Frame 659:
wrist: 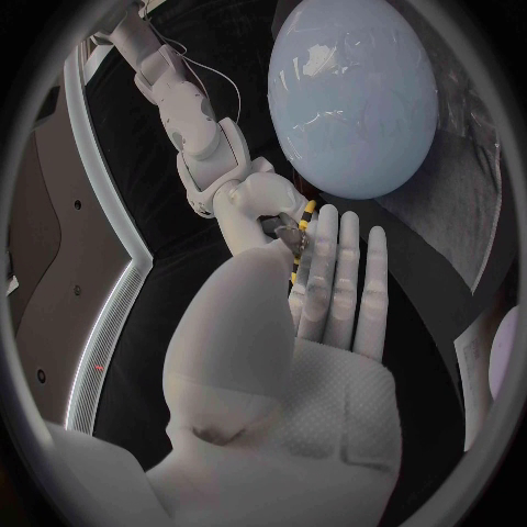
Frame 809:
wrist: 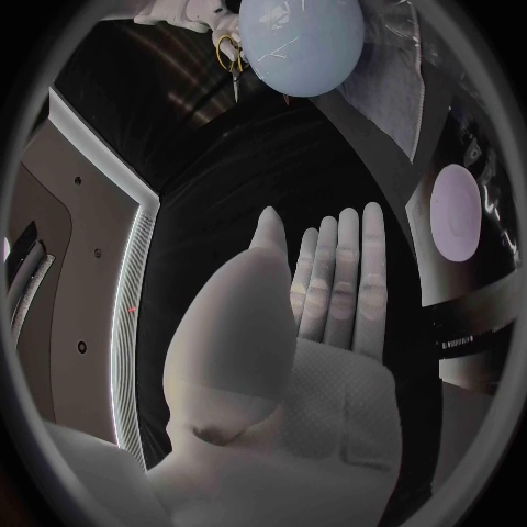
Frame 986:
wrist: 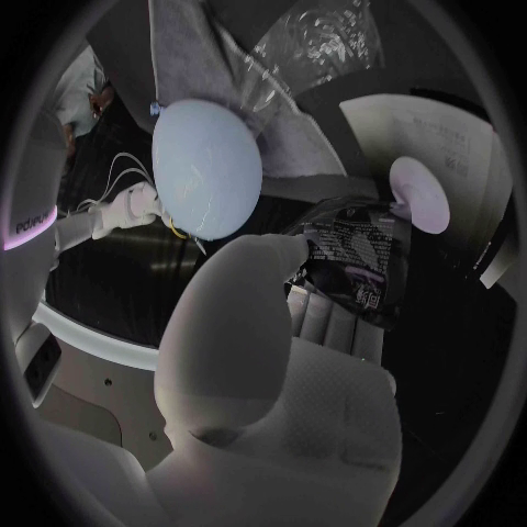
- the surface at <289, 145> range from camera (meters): 0.211
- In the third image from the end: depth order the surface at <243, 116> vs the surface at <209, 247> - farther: surface at <209, 247>
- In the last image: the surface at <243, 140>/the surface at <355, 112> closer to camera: surface at <355, 112>
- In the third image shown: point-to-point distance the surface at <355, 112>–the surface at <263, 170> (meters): 0.274
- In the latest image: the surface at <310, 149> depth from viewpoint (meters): 0.191
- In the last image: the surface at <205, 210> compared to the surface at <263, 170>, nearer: surface at <205, 210>
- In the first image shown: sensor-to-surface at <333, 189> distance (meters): 0.135
